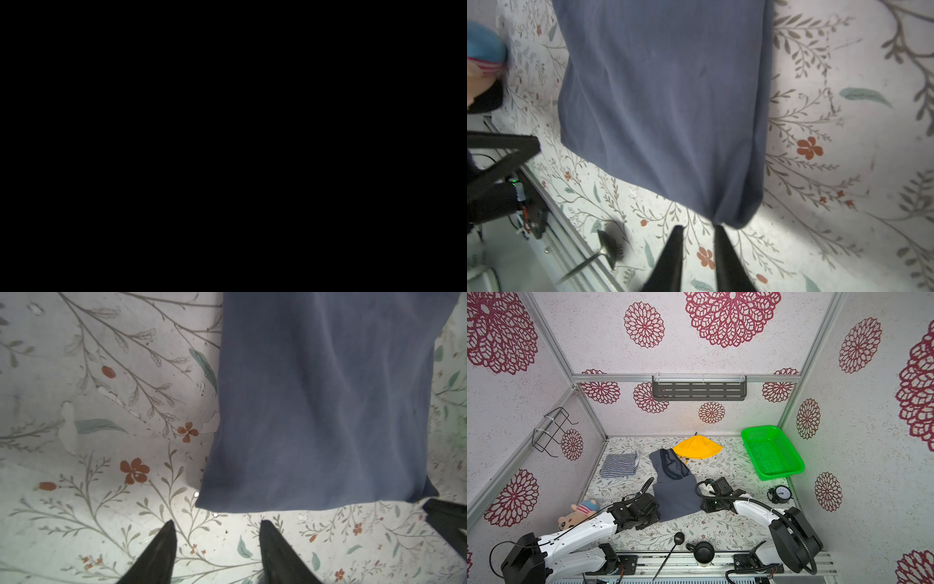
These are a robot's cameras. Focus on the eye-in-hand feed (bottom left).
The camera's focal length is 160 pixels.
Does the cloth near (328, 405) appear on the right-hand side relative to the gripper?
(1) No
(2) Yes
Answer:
(2) Yes
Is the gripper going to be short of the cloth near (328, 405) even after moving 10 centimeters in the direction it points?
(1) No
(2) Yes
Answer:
(1) No
